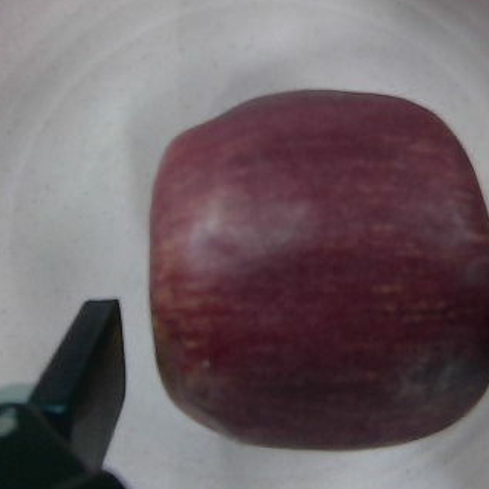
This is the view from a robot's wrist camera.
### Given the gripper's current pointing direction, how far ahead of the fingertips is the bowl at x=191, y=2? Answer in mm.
32

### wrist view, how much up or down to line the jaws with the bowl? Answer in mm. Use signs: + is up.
+69

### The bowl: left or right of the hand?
left

